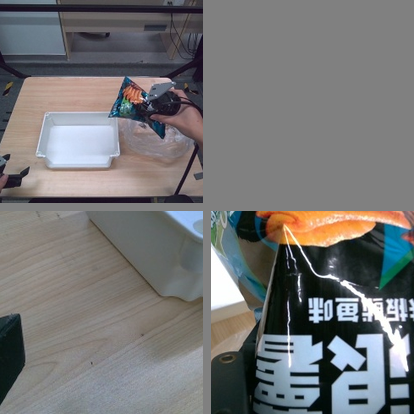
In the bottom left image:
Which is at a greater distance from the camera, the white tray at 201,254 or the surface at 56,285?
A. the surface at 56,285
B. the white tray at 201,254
A
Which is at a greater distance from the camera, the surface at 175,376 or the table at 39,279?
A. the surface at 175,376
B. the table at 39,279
B
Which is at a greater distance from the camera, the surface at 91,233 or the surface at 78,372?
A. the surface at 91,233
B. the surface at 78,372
A
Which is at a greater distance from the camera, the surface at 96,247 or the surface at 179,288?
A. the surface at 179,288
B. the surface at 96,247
B
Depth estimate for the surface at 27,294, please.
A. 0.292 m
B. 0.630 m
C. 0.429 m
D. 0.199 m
D
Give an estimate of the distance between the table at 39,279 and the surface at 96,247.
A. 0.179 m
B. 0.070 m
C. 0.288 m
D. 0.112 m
B
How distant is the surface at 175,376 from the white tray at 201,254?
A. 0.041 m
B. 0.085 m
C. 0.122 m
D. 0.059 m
B
